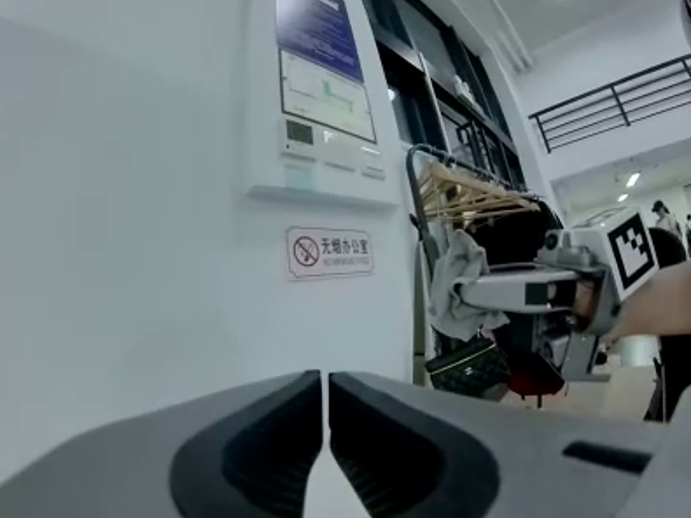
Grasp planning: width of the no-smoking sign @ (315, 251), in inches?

~4.4 in

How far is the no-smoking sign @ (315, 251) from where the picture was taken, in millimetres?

~582 mm

